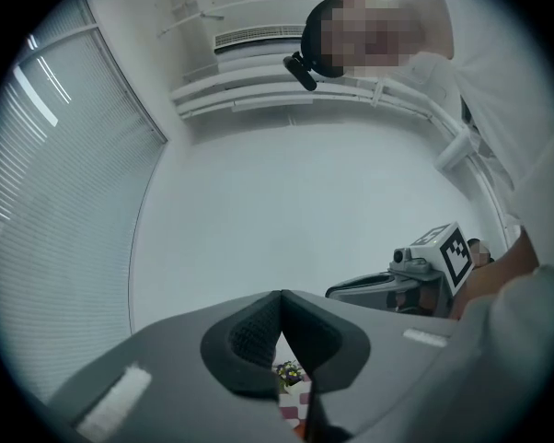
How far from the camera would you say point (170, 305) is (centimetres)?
70.5
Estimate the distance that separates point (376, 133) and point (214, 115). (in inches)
77.2
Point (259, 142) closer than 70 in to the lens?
yes
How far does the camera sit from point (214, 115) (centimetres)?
145.3
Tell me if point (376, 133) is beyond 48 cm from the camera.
yes
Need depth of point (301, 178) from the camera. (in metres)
0.990
